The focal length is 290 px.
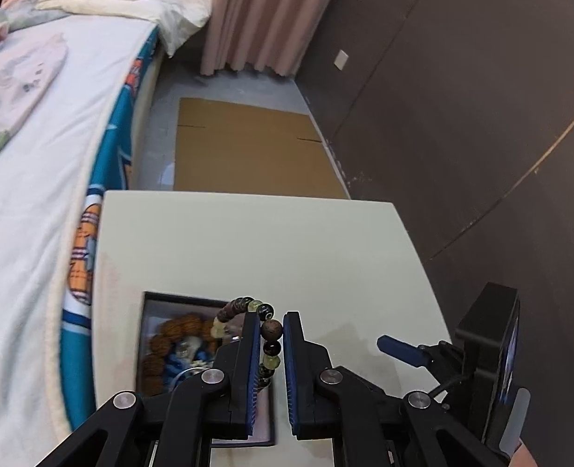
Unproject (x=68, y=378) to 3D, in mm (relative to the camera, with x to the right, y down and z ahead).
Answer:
(-194, 128, 176)

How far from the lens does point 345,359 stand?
288mm

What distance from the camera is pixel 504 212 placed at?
570mm

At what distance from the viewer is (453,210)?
0.723m

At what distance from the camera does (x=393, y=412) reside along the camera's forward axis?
6.5 cm

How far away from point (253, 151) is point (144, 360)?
1040 mm

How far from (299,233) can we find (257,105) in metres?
1.211

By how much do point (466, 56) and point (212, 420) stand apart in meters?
0.988

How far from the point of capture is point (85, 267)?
24.4cm

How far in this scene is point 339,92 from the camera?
1.251 metres

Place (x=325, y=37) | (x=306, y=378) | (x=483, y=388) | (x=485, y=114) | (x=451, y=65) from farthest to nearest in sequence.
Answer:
1. (x=325, y=37)
2. (x=451, y=65)
3. (x=485, y=114)
4. (x=483, y=388)
5. (x=306, y=378)

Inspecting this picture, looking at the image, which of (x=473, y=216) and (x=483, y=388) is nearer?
(x=483, y=388)

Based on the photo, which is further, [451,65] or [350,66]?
[350,66]

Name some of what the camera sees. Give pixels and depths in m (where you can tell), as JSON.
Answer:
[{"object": "bed", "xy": [11, 156]}, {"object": "dark wall", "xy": [477, 86], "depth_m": 0.604}, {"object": "open black jewelry box", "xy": [149, 333], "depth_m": 0.201}]

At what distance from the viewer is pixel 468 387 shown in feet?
0.423

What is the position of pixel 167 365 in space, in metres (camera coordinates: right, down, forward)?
(-0.098, 0.109, 0.205)

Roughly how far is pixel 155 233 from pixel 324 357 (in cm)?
25.9

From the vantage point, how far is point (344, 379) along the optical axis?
74 mm
